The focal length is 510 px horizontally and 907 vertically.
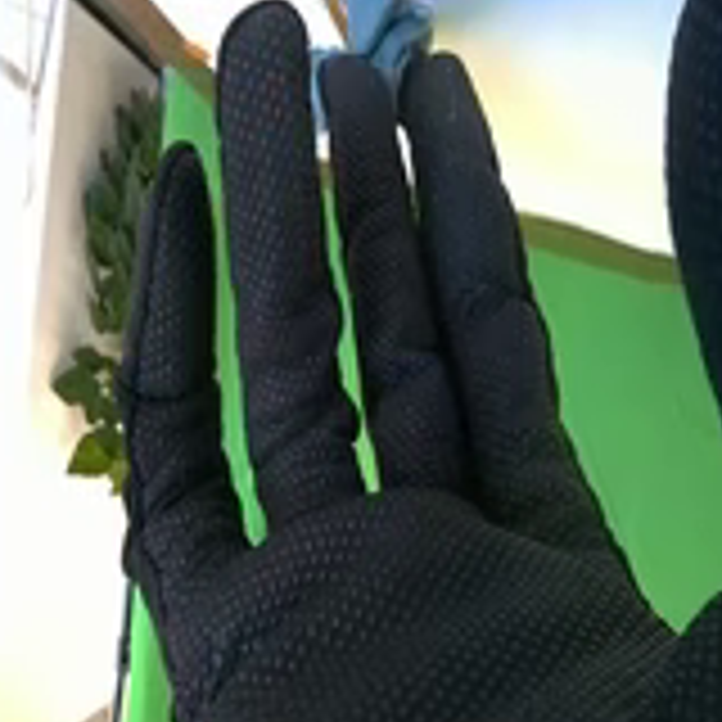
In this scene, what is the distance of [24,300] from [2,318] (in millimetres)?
140

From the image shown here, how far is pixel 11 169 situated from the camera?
2.836m

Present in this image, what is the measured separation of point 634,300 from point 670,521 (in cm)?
17.2

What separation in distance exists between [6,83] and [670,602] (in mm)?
3377

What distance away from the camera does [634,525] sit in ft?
2.224

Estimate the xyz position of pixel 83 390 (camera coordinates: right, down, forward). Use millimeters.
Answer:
(-1634, 97, 3025)

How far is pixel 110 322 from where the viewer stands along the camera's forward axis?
3092mm

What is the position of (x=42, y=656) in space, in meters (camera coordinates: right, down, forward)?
(-1.967, 1.029, 3.179)

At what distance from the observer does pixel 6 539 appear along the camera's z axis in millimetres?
2875

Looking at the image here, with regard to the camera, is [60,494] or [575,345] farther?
[60,494]

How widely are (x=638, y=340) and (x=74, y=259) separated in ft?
10.359

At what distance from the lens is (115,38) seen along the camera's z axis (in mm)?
3146

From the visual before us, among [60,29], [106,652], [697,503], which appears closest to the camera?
[697,503]

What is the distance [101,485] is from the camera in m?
3.409

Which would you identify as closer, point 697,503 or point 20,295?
point 697,503

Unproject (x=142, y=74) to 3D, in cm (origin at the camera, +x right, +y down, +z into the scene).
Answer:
(-142.8, -105.5, 333.6)

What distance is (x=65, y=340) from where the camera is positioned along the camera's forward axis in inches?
119.96

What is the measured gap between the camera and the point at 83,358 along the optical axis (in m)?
3.036

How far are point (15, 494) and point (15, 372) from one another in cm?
39.1

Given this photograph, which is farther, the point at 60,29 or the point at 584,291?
the point at 60,29

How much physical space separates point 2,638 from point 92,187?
1542 mm

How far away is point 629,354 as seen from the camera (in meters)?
0.685

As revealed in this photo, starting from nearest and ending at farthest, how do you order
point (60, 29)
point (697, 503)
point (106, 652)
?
point (697, 503) < point (60, 29) < point (106, 652)
